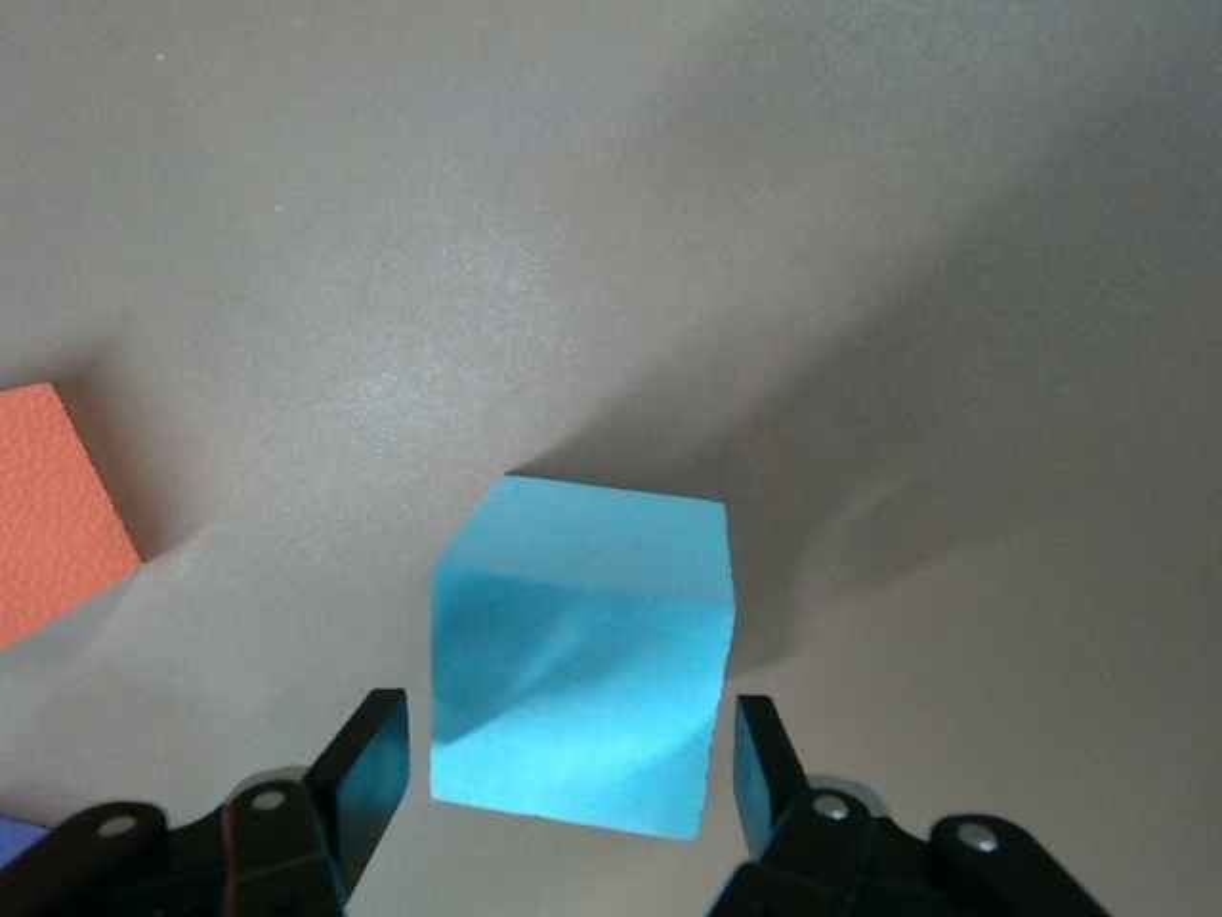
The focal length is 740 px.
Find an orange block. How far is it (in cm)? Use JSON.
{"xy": [65, 545], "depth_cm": 20.1}
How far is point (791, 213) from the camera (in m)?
0.175
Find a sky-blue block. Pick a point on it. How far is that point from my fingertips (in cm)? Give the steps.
Where the fingertips would meet: at (570, 746), depth ≈ 16.4 cm
Sky-blue block: at (583, 600), depth ≈ 14.6 cm
Ahead = object depth − fingertip depth = 14.6 − 16.4 = -1.8 cm
Right of the fingertips ≈ 0.4 cm
Down from the fingertips ≈ -3.6 cm
Straight-line distance = √(ahead² + right² + down²) = √((-1.8)² + 0.4² + (-3.6)²) = 4.0 cm
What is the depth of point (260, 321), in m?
0.197
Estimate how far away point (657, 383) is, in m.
0.191
